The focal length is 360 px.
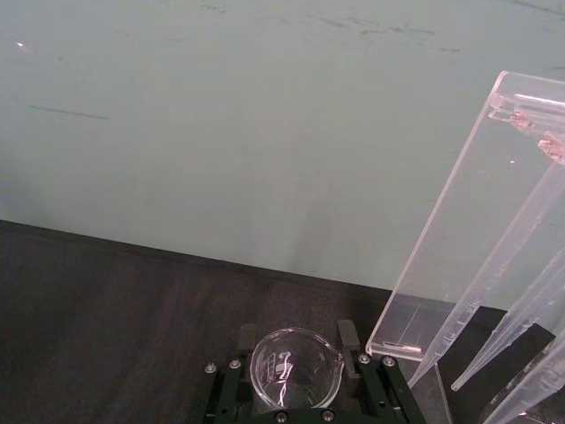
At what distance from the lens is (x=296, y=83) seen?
0.472m

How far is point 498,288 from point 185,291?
63.4 cm

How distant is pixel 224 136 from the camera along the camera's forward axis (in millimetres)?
532

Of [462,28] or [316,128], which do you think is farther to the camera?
[316,128]

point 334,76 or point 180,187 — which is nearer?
point 334,76

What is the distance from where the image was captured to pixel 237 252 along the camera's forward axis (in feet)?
2.257

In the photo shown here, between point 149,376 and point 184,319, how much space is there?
4.5cm

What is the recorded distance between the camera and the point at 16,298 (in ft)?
0.784

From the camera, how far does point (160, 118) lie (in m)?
0.523

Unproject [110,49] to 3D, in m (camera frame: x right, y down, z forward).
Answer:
(-0.230, -0.217, 0.470)

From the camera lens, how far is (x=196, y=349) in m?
0.229

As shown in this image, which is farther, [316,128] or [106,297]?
[316,128]

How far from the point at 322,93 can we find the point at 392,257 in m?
0.334

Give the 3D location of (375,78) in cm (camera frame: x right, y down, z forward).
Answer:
(12.0, -17.2, 45.5)

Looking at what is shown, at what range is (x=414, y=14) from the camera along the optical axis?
0.408m

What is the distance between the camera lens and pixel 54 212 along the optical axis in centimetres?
65.7

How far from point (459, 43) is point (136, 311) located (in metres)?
0.451
